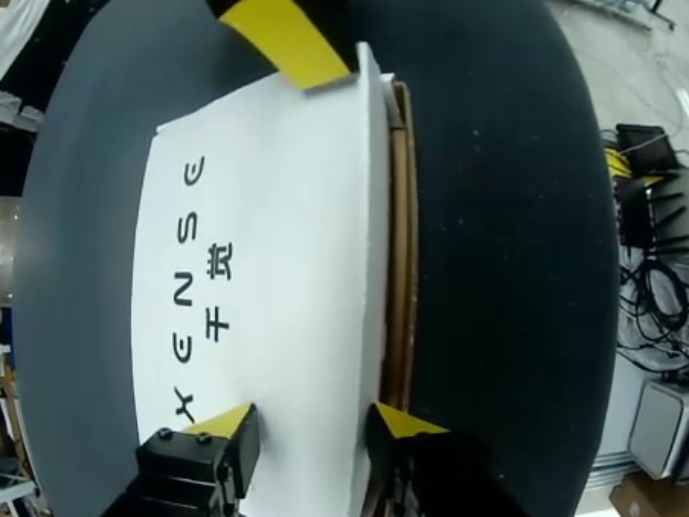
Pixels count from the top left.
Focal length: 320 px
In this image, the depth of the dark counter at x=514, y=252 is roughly 14.1 cm.
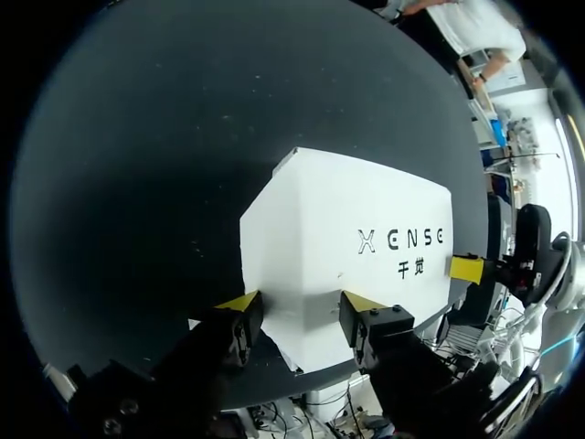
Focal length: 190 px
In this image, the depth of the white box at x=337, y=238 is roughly 11.2 cm.
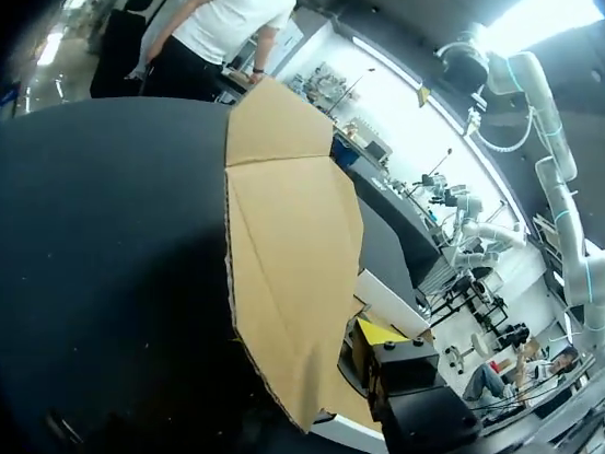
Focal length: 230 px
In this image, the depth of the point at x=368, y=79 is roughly 375.2 cm.
